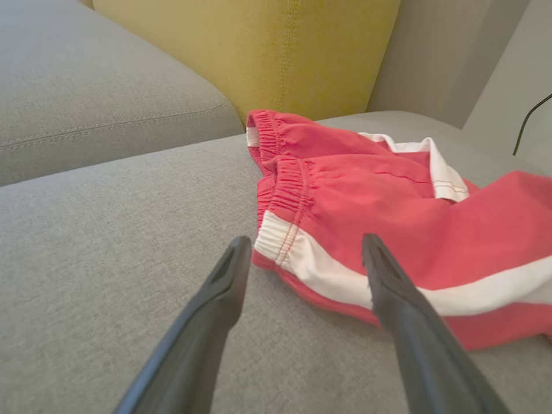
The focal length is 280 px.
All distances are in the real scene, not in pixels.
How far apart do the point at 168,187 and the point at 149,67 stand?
393mm

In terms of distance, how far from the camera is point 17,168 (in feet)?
1.121

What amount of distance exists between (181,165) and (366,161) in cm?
16.6

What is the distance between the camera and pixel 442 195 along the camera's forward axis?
0.188m

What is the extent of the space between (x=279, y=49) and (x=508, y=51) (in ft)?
1.964

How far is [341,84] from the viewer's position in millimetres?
562

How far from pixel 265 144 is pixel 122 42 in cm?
58.1

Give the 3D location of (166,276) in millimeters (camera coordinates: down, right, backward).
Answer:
(39, -62, -163)

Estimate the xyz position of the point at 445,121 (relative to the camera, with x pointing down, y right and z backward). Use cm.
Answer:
(-20.4, 40.0, -62.6)

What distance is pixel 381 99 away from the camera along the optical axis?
666 millimetres

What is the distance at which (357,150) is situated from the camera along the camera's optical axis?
23.1 centimetres

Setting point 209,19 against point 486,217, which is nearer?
point 486,217

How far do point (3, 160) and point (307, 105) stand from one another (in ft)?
1.460

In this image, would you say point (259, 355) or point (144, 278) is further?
point (144, 278)

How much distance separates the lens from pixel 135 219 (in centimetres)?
19.9

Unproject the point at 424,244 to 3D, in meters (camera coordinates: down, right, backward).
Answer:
(0.021, 0.083, -0.149)

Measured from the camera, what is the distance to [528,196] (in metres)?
0.148

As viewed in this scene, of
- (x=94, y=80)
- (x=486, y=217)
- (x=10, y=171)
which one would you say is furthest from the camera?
(x=94, y=80)

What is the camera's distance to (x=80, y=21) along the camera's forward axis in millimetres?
714

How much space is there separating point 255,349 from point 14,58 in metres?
0.568

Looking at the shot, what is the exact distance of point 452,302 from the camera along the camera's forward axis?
0.124 m

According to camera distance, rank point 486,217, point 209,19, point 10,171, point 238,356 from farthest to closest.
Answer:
point 209,19, point 10,171, point 486,217, point 238,356

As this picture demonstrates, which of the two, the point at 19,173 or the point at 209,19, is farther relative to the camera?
the point at 209,19
